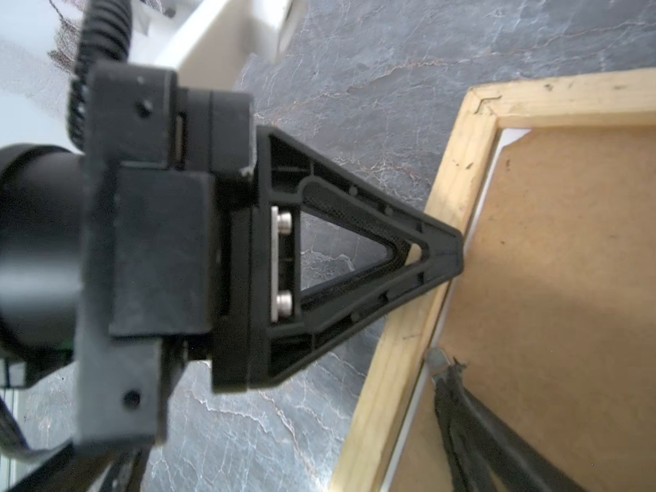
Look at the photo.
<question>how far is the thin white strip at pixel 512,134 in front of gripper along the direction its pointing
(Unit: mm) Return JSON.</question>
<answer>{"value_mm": 50}</answer>
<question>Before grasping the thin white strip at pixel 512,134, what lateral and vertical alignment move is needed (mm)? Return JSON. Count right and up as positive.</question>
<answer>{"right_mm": 84, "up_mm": 72}</answer>
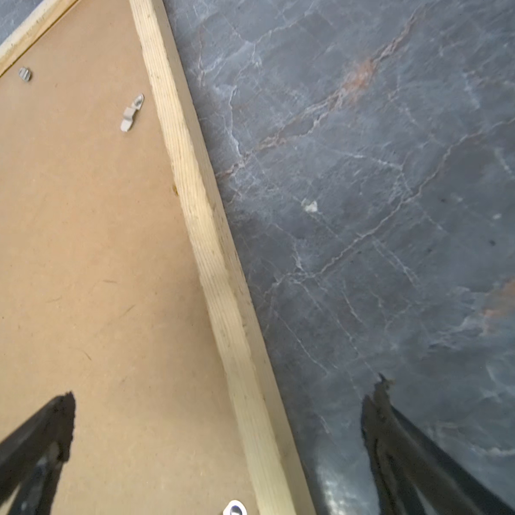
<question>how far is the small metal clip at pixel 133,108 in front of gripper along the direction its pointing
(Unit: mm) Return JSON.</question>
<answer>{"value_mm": 126}</answer>
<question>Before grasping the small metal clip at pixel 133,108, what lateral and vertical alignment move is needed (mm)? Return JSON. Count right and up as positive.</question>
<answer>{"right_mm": -46, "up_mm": 79}</answer>
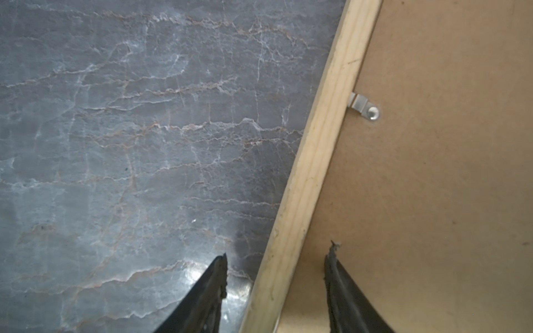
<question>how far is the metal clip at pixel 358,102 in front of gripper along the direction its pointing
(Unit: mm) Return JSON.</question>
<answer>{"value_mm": 37}</answer>
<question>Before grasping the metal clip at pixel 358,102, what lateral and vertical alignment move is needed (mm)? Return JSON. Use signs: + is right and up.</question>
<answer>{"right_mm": 44, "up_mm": 69}</answer>
